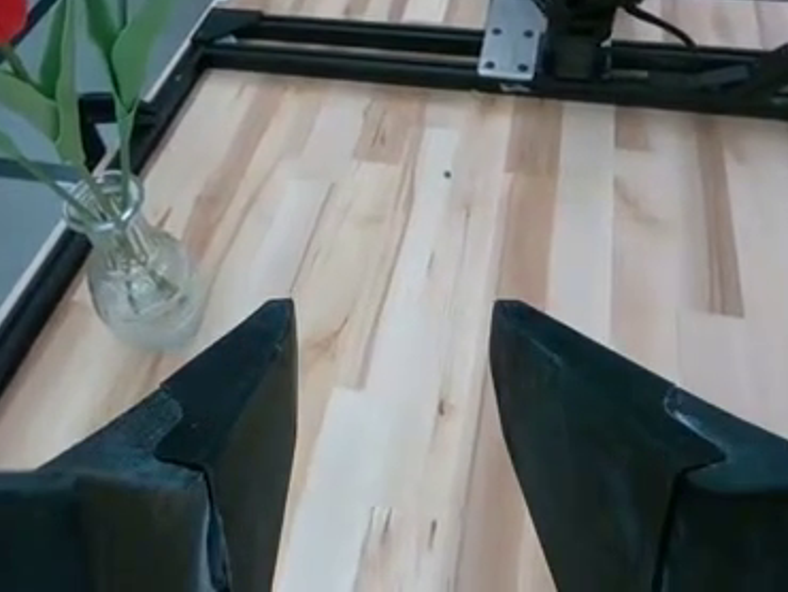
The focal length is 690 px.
In the camera's view, shifting the gripper which way, left or right, would narrow the sideways gap to the long leaf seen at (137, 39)? left
If this image were projected onto a see-through screen, is the long leaf on the left or right for viewers on the projector's side? left
